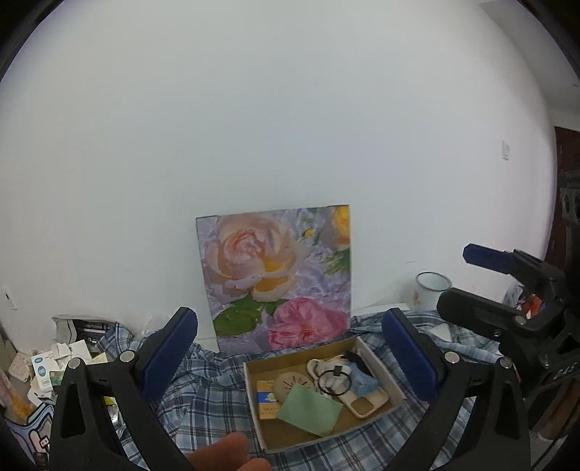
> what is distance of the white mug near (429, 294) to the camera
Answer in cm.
About 46.9 centimeters
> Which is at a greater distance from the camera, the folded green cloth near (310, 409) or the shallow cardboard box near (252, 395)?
The shallow cardboard box
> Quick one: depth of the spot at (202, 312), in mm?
About 442 millimeters
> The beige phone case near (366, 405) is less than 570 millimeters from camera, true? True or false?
True
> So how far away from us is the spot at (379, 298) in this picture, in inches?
About 22.7 inches
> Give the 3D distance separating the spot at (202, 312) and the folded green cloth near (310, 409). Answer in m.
About 0.297 meters
